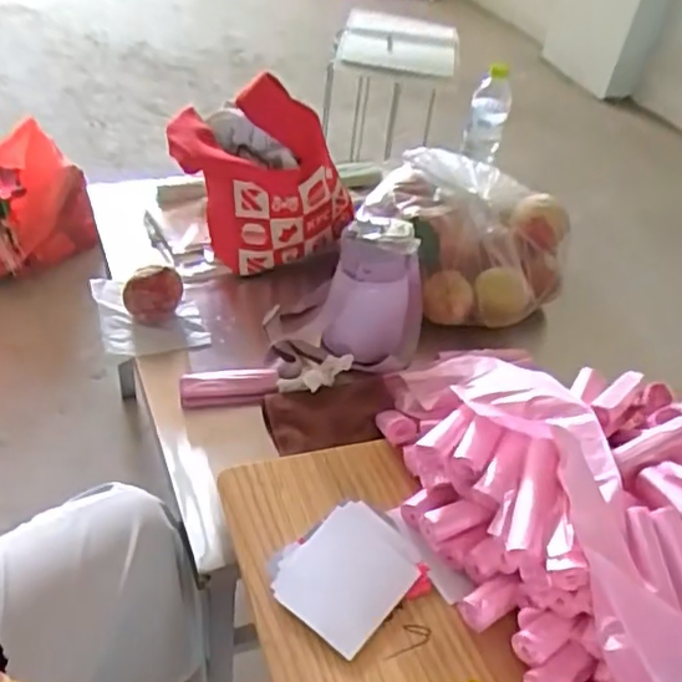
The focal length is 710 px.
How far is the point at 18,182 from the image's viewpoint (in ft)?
7.04

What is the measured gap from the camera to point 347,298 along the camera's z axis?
87.9 cm

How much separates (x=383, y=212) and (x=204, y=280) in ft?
0.95

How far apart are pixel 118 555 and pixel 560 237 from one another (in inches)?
29.40

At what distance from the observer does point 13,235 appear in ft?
6.41

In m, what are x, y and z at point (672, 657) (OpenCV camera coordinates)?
(0.239, 0.229, 0.512)

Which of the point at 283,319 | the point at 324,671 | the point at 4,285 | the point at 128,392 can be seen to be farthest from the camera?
the point at 4,285

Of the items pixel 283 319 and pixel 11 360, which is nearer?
pixel 283 319

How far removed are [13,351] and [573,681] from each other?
59.27 inches

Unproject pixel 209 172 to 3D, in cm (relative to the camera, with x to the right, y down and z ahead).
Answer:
(-19.5, -24.8, 105.3)

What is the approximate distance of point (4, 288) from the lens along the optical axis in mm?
1960

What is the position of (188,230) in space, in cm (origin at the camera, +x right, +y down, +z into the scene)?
(-25.0, -18.0, 115.9)

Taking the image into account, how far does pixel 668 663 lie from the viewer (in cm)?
51.3

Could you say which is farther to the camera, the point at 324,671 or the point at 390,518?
the point at 390,518

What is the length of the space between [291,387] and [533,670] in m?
0.43

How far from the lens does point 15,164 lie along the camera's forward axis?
2.12 metres

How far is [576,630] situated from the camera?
57.5cm

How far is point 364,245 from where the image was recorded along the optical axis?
873 millimetres

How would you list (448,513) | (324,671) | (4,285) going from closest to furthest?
(324,671), (448,513), (4,285)

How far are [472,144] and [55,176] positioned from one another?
1359mm

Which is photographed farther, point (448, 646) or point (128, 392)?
point (128, 392)

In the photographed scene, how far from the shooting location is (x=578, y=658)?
573 mm

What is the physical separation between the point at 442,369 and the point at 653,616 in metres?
0.40
